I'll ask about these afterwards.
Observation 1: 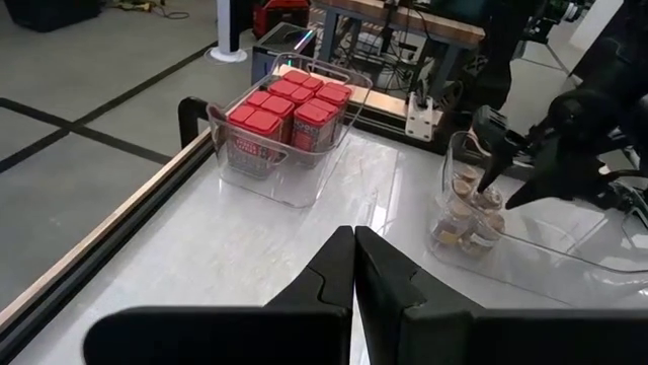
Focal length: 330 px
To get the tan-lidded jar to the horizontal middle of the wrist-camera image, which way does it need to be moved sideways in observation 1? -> left
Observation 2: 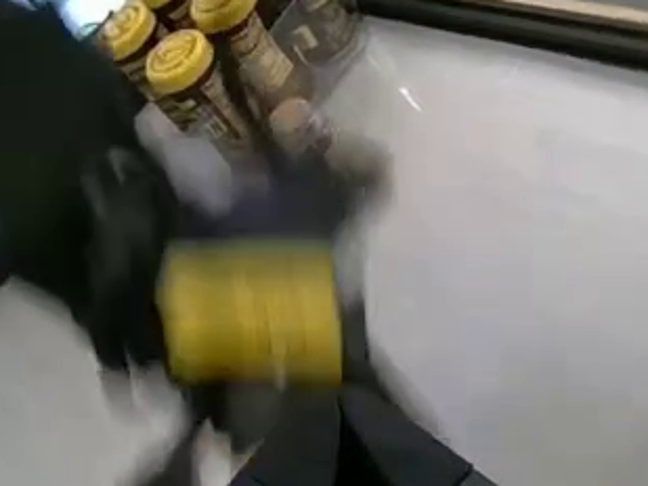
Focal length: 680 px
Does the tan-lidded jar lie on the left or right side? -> left
